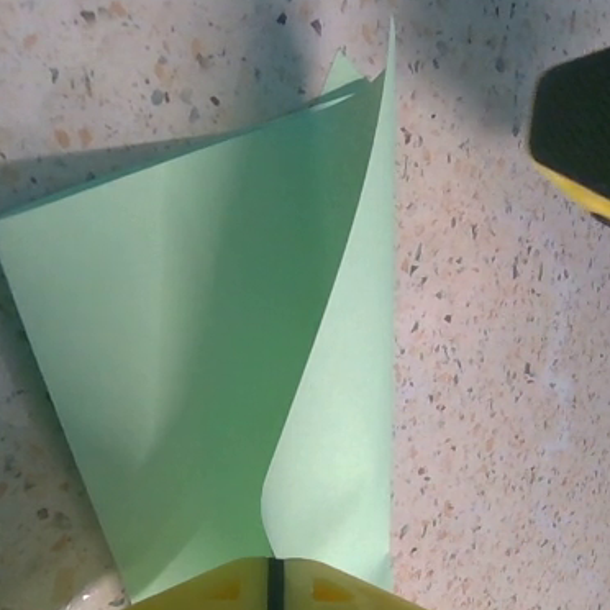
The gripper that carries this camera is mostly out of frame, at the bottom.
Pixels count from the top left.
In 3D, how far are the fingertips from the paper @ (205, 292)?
My estimate: 47 millimetres.
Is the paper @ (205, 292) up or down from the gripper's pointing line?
The gripper should go up.
